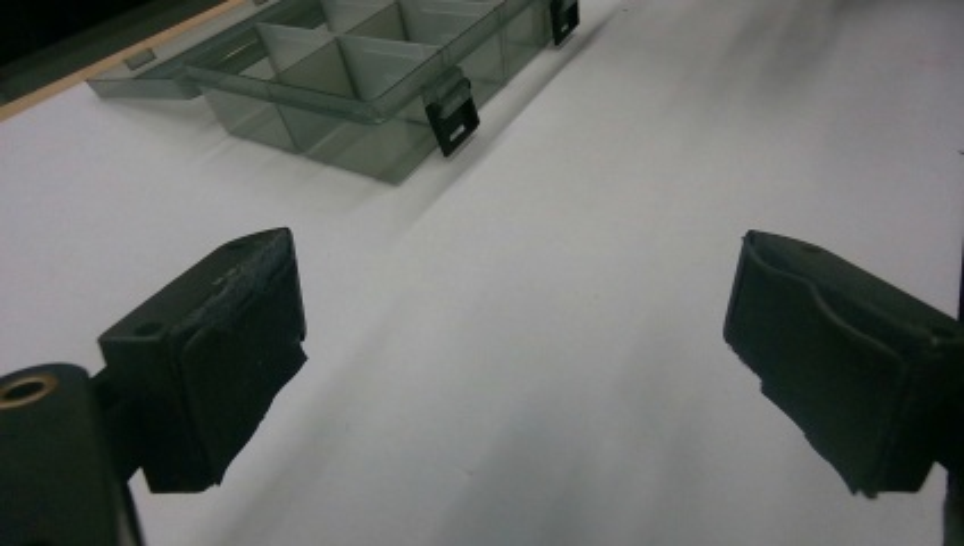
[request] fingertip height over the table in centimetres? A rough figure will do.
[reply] 5 centimetres
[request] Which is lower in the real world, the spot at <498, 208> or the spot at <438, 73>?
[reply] the spot at <498, 208>
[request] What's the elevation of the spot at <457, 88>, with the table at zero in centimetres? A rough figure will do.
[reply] 3 centimetres
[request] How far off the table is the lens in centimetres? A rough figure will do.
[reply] 13 centimetres
